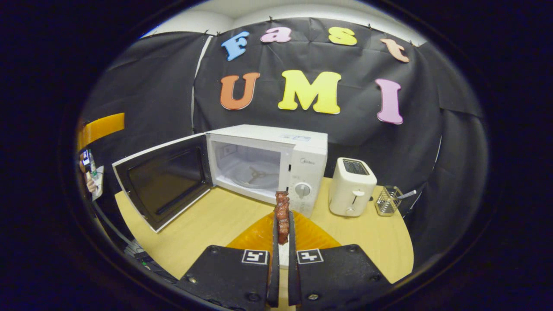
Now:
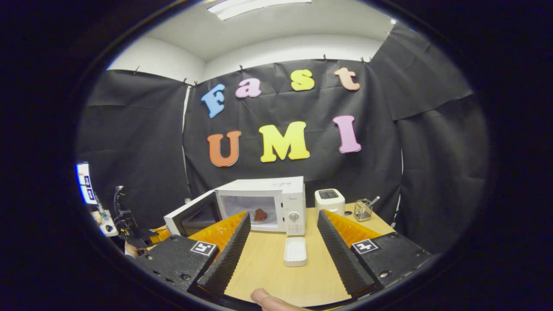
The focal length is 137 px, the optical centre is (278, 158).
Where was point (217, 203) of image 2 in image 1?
[205, 150]
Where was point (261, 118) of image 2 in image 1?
[287, 62]
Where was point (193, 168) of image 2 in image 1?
[201, 111]
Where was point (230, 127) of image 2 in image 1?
[249, 69]
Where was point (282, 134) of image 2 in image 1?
[310, 82]
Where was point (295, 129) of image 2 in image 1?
[327, 79]
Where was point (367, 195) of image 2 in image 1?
[392, 181]
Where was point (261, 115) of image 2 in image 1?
[287, 60]
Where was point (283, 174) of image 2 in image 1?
[302, 127]
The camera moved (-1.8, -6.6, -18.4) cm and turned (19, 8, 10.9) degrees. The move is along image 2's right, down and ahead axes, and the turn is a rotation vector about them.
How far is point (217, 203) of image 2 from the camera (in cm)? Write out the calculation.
Match in image 1: (205, 150)
Lens distortion: too large to triangulate
Depth by eye: about 57.7 cm
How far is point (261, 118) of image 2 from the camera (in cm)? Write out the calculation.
Match in image 1: (287, 62)
Lens distortion: too large to triangulate
Depth by eye: about 100.6 cm
